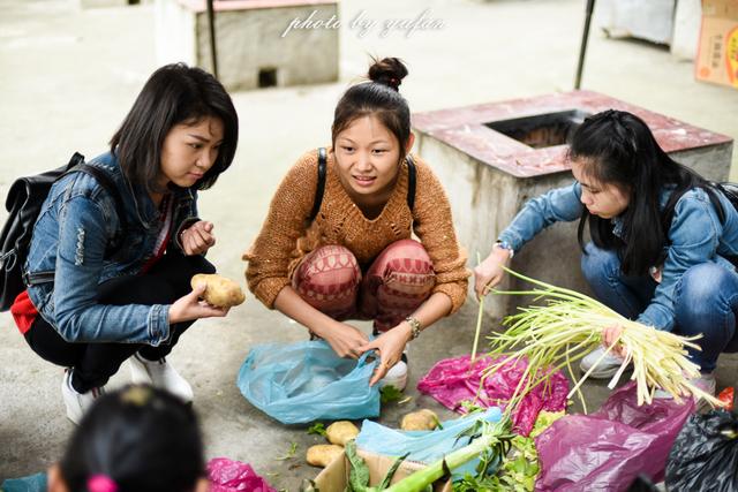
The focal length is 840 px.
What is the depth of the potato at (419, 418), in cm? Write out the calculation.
Edges: (400, 421), (438, 419)
Real size: about 11.6 cm
Size in the image = sqrt((438 - 400)^2 + (421 - 419)^2) = 38 px
Depth = focal length * real size / size in the image = 840 * 11.6 / 38 = 256.4 cm
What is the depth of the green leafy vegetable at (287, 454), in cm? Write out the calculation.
Edges: (296, 442), (278, 460)
Real size: about 7.6 cm
Size in the image = sqrt((296 - 278)^2 + (460 - 442)^2) = 25 px
Depth = focal length * real size / size in the image = 840 * 7.6 / 25 = 255.4 cm
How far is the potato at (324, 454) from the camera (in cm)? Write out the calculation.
Edges: (306, 452), (342, 452)
Real size: about 10.4 cm
Size in the image = 342 - 306 = 36 px
Depth = focal length * real size / size in the image = 840 * 10.4 / 36 = 242.7 cm
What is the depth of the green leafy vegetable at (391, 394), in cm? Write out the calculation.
Edges: (380, 395), (403, 395)
Real size: about 7.8 cm
Size in the image = 403 - 380 = 23 px
Depth = focal length * real size / size in the image = 840 * 7.8 / 23 = 284.9 cm
